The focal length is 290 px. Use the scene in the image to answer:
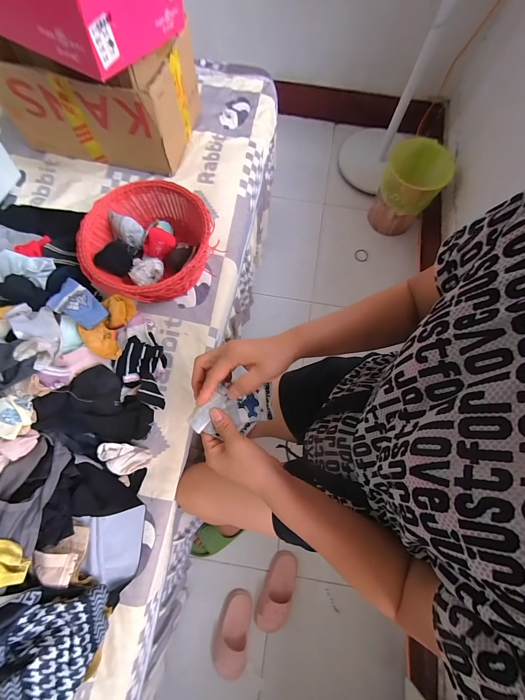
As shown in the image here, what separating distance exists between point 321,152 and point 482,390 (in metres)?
1.573

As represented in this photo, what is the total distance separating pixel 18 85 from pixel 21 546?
2.997 feet

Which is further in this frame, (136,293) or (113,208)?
(113,208)

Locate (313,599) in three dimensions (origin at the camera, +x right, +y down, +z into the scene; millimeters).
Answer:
(160, 802, 823)

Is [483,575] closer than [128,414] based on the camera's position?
Yes

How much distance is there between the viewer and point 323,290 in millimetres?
1227

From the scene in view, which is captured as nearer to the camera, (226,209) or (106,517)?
(106,517)

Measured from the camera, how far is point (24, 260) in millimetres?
618

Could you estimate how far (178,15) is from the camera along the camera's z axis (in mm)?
634

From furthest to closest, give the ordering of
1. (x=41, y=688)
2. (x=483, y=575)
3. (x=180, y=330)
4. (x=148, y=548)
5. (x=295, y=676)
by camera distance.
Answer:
(x=295, y=676), (x=180, y=330), (x=148, y=548), (x=41, y=688), (x=483, y=575)

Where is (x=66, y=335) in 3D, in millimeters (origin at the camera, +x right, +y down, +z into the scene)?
(-370, -22, 529)

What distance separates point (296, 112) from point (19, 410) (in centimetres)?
169.3

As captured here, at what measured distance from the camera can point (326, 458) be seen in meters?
0.420

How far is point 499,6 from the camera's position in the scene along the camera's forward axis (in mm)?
1116

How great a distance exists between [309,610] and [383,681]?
29.8 centimetres

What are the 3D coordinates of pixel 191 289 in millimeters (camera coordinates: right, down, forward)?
(-169, -134, 687)

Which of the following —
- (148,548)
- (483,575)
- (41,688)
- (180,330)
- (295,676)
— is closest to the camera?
(483,575)

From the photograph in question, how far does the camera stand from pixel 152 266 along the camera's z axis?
657 millimetres

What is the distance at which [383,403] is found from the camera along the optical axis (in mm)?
308

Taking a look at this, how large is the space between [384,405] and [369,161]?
1507 millimetres

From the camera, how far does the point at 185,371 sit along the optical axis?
2.051 feet

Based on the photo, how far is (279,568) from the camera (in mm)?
855

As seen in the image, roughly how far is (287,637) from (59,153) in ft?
4.996
